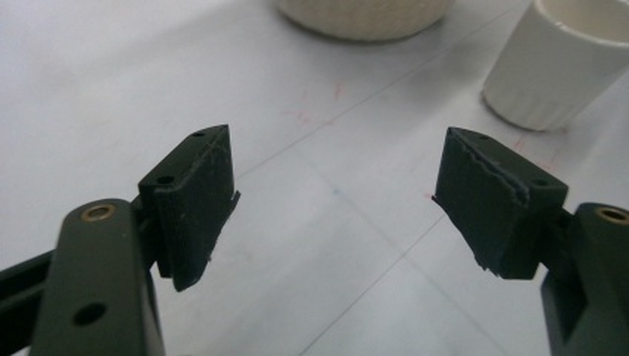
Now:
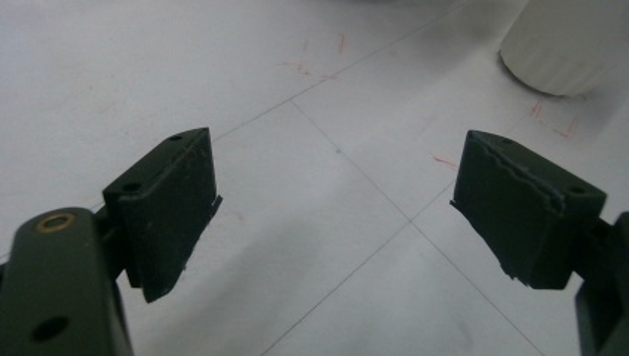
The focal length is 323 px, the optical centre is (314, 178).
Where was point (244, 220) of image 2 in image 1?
[252, 258]
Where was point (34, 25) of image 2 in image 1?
[70, 90]
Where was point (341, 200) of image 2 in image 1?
[340, 237]
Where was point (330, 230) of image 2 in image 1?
[330, 266]
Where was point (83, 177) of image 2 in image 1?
hidden
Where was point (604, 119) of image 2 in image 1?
[584, 150]
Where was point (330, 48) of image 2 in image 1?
[327, 96]
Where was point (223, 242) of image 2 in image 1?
[234, 280]
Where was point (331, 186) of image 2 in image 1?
[330, 224]
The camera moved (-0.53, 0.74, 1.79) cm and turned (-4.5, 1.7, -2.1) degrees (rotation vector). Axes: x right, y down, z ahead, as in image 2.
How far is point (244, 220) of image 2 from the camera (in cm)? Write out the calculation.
In image 1: (252, 258)
Lens distortion: small
Corrected for the turn = (252, 258) rotated by (4.5, -1.7, 2.1) degrees = (241, 229)
Shift in y = 229 - 220 = 9 px, too small to triangulate
Depth ≈ 14.3 cm
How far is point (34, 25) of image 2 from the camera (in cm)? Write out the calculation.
In image 1: (70, 90)
Lens distortion: small
Corrected for the turn = (70, 90) rotated by (4.5, -1.7, 2.1) degrees = (52, 50)
Shift in y = 50 - 25 = 25 px
Pixels from centre = 50 - 178 = -128 px
Depth = (focal length · move down - pixels from centre · move ahead) / shift = (323 · 0.74 - (-128) · 1.79) / 25 = (239.02 - (-229.12)) / 25 = 468.14 / 25 = 18.7 cm
